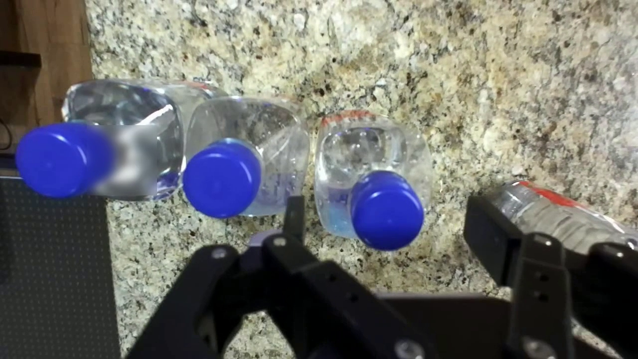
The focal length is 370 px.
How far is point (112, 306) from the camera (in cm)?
135.8
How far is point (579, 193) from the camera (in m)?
0.334
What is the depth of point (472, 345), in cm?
8.1
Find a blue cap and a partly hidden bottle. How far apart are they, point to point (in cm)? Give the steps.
Blue cap: at (386, 208), depth ≈ 14.6 cm
Partly hidden bottle: at (109, 153), depth ≈ 15.5 cm
Difference in the image plane ≈ 11.8 cm
Depth difference = 15.5 − 14.6 = 0.9 cm
Total distance = √(difference in the image plane² + depth difference²) = √(11.8² + 0.9²) = 11.8 cm
